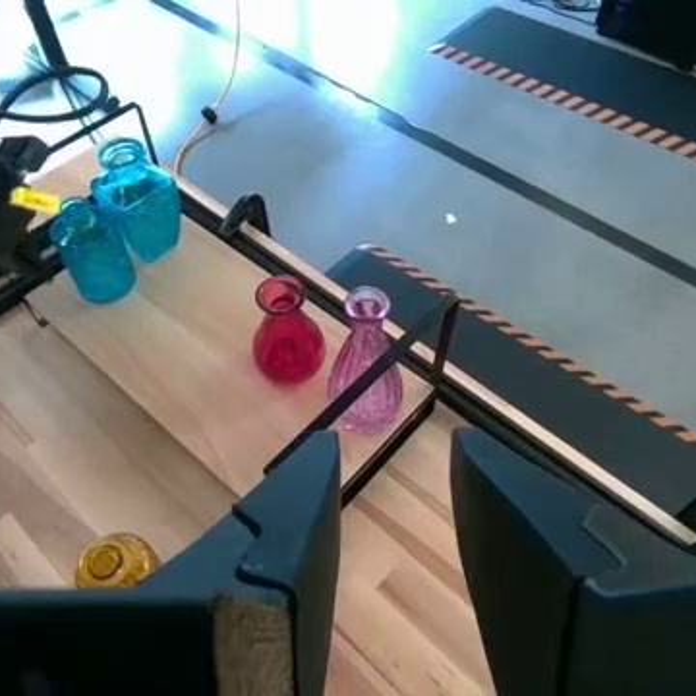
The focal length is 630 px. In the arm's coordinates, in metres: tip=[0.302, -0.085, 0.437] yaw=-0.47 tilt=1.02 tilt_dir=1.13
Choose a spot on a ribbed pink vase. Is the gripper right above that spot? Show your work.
Ribbed pink vase: pixel (370, 416)
Going straight down, the gripper lands: below the picture
Error right in the picture ≈ -0.006 m
Error up in the picture ≈ 0.238 m
Picture right, in the arm's axes = (cos(yaw), sin(yaw)) = (cos(-0.47), sin(-0.47)) = (0.892, -0.453)
Picture up, in the arm's axes = (-sin(yaw), cos(yaw)) = (0.453, 0.892)
Move = error right · picture right + error up · picture up = -0.006 · (0.892, -0.453) + 0.238 · (0.453, 0.892) = (0.102, 0.215) m
New position = tip + move = (0.302, -0.085) + (0.102, 0.215) = (0.404, 0.130) m
Distance to move = √(0.102² + 0.215²) = 0.238 m
Lined up (within 0.02 m)? 0.238 ≥ 0.02, so no
